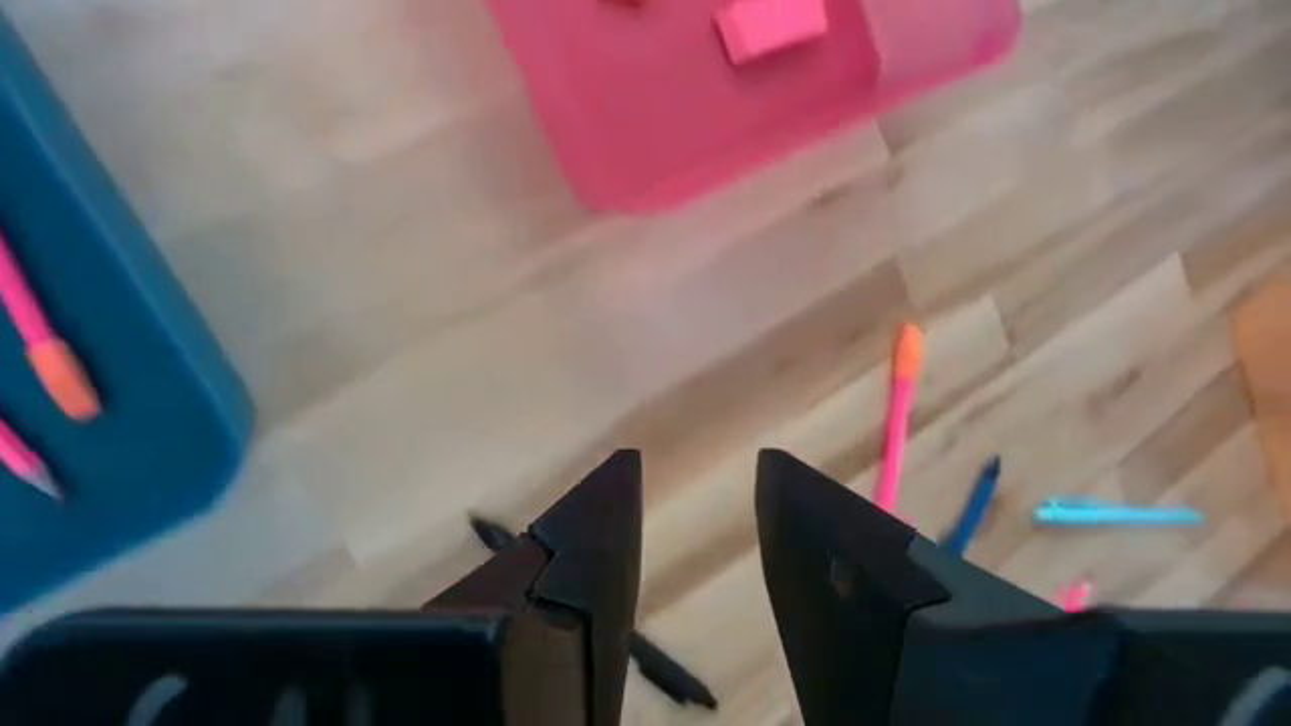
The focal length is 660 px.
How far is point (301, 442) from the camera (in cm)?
24.0
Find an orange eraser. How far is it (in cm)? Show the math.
Location: (51, 359)
Edge pixels: (42, 342), (86, 419)
Span in pixels = √((86 - 42)² + (419 - 342)²) = 89 px
Real span ≈ 2.7 cm
Distance from the camera = focal length · real span / span in pixels = 660 · 2.7 / 89 = 20.0 cm
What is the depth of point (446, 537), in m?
0.260
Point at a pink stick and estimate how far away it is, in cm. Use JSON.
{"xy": [902, 384], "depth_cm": 32.7}
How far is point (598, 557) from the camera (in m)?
0.069
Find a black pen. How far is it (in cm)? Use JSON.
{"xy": [660, 668], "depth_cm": 29.1}
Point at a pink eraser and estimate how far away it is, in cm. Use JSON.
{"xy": [747, 31], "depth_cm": 28.1}
